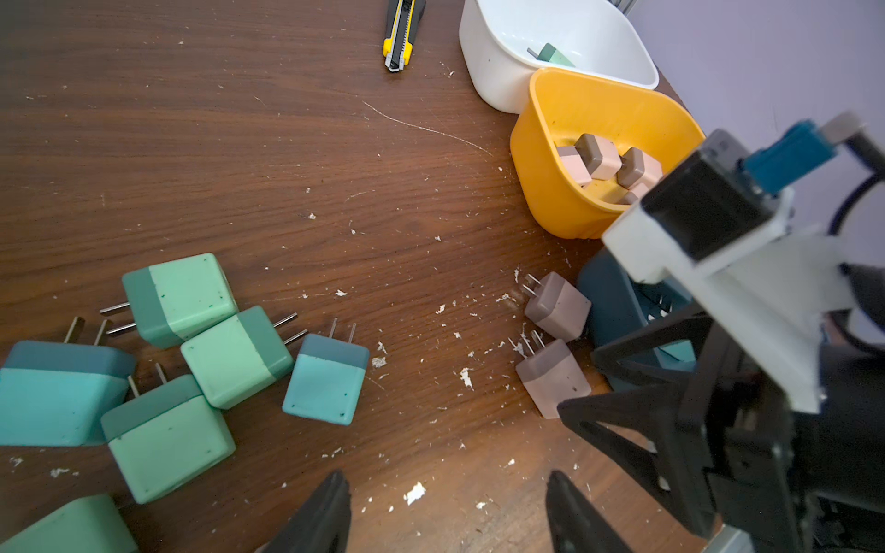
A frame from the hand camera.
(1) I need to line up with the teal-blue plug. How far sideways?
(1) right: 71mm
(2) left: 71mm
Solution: (2) left: 71mm
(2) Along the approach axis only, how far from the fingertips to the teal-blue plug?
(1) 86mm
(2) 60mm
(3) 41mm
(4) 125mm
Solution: (1) 86mm
